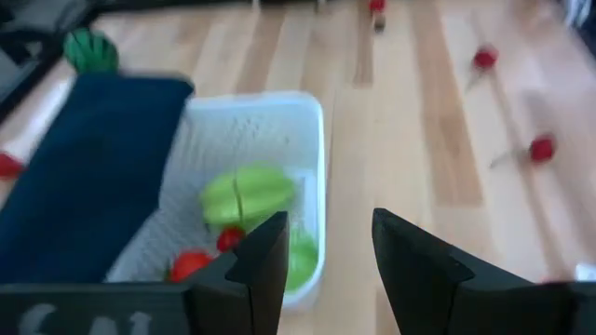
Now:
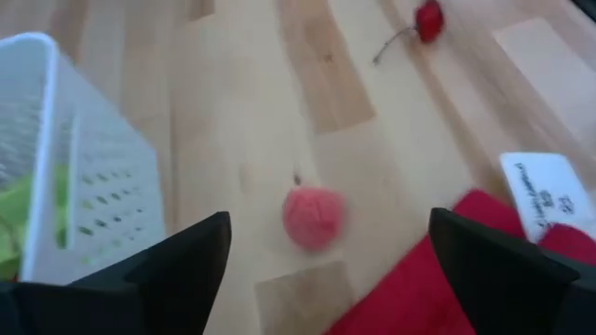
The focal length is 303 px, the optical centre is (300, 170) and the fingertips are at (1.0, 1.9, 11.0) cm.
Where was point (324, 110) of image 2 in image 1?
[445, 189]
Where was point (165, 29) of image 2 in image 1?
[333, 87]
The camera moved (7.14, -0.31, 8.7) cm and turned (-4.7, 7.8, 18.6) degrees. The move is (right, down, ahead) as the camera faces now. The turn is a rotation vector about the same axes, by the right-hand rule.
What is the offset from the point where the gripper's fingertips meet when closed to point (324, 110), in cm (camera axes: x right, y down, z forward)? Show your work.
In image 1: (445, 189)
Lens distortion: small
With the camera's turn undone = (445, 189) rotated by (4.7, -7.8, -18.6) degrees = (393, 126)
Disparity in x = 393 - 324 = 69 px
Pixels from centre = 393 - 300 = 93 px
Depth = (focal length * move right - pixels from centre * move ahead) / disparity = (303 * 7.14 - 93 * 8.7) / 69 = (2163.42 - 809.1) / 69 = 1354.32 / 69 = 19.6 cm
Right of the camera = (x - centre x) * depth / focal length = (324 - 300) * 19.6 / 303 = 1.6 cm
Down from the camera = (y - centre y) * depth / focal length = (110 - 170) * 19.6 / 303 = -3.9 cm
Offset = (right, down, depth) - fingertips = (1.6, -3.9, 19.6) - (1.0, 1.9, 11.0) = (0.6, -5.8, 8.6) cm
Is that point where the fingertips would close? no
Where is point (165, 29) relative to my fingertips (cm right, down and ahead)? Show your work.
In image 1: (333, 87)
Lens distortion: small
With the camera's turn undone = (333, 87) rotated by (4.7, -7.8, -18.6) degrees = (260, 60)
Disparity in x = 260 - 165 = 95 px
Pixels from centre = 260 - 300 = -40 px
Depth = (focal length * move right - pixels from centre * move ahead) / disparity = (303 * 7.14 - (-40) * 8.7) / 95 = (2163.42 - (-348)) / 95 = 2511.42 / 95 = 26.4 cm
Right of the camera ~ -12.0 cm
Down from the camera ~ -12.5 cm
Offset = (right, down, depth) - fingertips = (-12.0, -12.5, 26.4) - (1.0, 1.9, 11.0) = (-13.0, -14.4, 15.4) cm
Is that point where the fingertips would close? no
